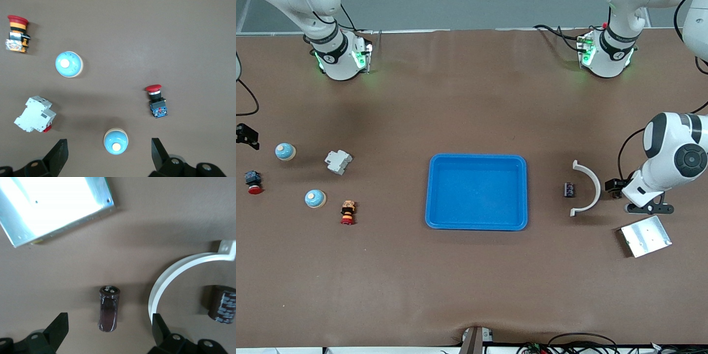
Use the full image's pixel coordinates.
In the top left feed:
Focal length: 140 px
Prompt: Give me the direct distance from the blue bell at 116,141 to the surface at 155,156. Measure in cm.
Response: approximately 22.6 cm

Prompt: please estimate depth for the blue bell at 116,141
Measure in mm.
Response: approximately 343 mm

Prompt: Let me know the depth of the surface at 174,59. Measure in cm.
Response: approximately 36.5 cm

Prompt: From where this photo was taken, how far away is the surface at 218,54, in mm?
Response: approximately 367 mm

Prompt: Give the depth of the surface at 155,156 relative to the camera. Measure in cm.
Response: approximately 12.9 cm

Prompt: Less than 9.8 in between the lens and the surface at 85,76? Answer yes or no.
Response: no

